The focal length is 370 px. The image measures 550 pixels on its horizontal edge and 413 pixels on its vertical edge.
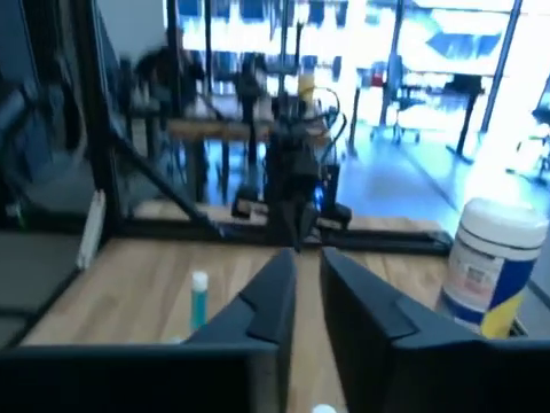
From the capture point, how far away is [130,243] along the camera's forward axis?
765 mm

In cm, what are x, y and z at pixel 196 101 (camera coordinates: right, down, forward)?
(-42.3, -56.7, 201.1)

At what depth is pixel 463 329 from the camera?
6.2cm

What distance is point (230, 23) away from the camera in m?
3.941

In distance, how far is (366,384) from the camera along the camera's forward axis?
72mm

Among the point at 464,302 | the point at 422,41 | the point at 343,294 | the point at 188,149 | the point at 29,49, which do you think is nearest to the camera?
the point at 343,294

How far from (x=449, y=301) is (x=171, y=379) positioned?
590 millimetres

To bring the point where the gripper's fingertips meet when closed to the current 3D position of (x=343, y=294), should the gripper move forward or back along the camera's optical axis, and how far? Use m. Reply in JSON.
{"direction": "back", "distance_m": 0.026}

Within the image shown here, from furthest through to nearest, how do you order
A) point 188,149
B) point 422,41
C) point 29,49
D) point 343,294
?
point 422,41 → point 29,49 → point 188,149 → point 343,294

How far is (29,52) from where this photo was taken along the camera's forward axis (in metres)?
3.250

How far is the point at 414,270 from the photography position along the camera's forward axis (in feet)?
2.361

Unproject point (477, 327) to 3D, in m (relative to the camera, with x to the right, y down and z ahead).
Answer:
(0.287, 0.171, 0.524)

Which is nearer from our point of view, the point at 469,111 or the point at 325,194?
the point at 325,194

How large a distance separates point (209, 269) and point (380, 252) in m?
0.350

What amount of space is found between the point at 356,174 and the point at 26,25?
3.175m

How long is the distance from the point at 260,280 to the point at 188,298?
1.877 feet

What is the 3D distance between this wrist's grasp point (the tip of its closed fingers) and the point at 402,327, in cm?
4.8

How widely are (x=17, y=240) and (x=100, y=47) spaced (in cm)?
42.6

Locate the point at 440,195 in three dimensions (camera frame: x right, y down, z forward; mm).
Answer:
(1371, -91, 3063)

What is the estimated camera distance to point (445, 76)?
163.55 inches

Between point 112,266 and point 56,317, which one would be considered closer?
point 56,317

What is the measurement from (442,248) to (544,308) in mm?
1462

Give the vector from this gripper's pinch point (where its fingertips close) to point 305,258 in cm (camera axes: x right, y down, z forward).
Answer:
(4.9, 8.6, 63.5)

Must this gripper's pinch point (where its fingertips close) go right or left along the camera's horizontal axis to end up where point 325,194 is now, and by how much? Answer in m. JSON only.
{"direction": "right", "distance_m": 0.072}

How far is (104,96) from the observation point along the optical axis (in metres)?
0.666

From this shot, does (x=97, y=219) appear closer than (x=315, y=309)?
No

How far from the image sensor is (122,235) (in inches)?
30.77
